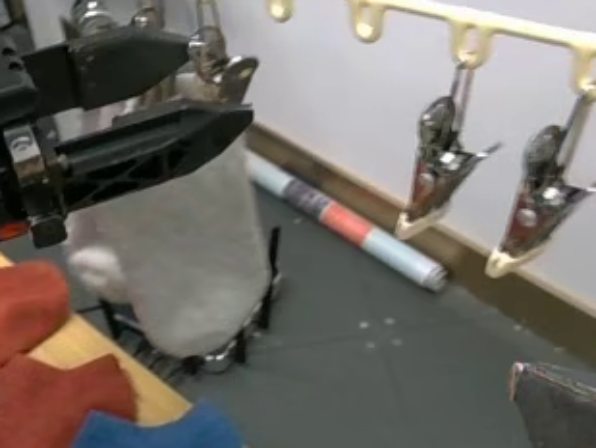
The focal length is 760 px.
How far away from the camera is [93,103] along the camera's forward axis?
0.285 m

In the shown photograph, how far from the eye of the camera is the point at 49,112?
0.263 meters

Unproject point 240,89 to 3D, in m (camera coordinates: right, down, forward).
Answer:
(-0.024, -0.053, 0.311)

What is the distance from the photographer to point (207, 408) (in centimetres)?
41.3

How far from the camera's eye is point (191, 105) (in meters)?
0.266

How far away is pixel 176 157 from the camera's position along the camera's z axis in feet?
0.867

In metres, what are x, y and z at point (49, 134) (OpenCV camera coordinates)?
(-0.082, -0.030, 0.245)

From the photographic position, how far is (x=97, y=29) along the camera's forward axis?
28.9 cm

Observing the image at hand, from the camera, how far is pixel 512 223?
0.778 ft

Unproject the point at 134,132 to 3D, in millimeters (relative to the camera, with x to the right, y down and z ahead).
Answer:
(-55, -31, 256)

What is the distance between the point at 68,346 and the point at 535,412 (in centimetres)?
39.2

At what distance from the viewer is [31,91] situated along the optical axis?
23.6 centimetres

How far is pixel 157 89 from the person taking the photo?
11.88 inches

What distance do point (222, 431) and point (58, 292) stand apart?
14.7 centimetres
